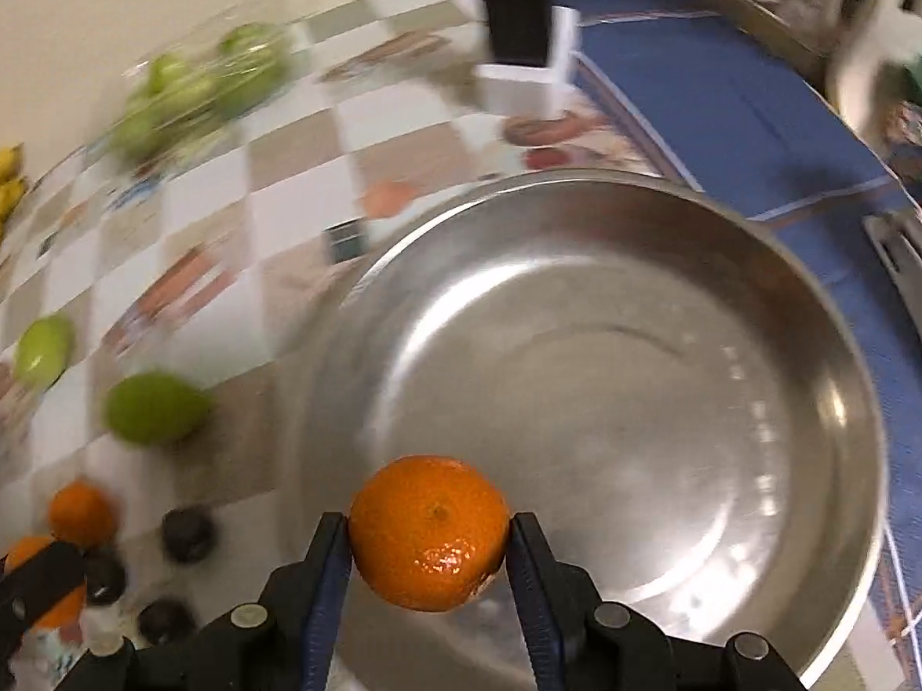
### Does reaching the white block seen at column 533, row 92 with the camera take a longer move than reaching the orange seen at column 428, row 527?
yes

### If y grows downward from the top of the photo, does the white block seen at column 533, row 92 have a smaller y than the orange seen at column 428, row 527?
yes

